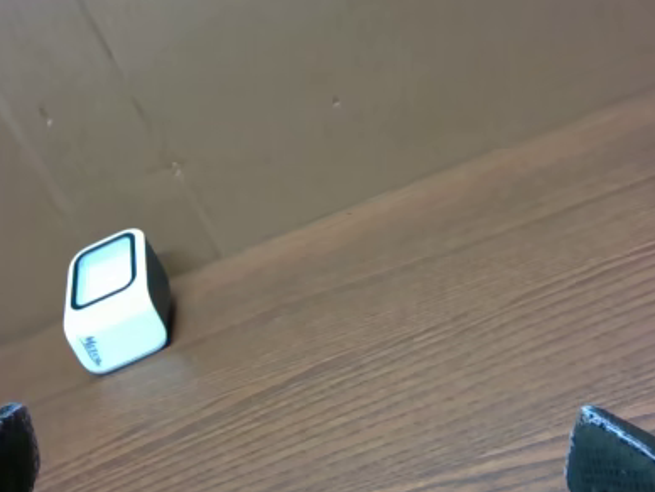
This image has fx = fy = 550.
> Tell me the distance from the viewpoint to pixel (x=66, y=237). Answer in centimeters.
65 cm
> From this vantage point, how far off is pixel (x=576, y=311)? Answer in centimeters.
36 cm
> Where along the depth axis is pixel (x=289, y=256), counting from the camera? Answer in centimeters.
59 cm
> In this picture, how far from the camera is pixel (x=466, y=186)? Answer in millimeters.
573 mm
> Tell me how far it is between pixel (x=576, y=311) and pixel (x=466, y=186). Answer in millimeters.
234 mm
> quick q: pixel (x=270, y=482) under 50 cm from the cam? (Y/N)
Y
